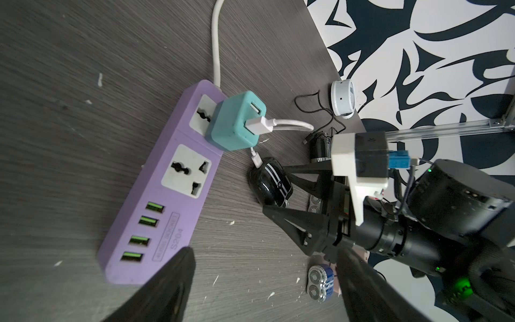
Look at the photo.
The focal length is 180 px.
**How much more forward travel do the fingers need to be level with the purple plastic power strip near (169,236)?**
Around 1.3 in

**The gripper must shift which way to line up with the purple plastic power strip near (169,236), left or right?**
Left

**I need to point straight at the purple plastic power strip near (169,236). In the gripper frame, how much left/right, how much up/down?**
Left 2.8 in; down 0.9 in

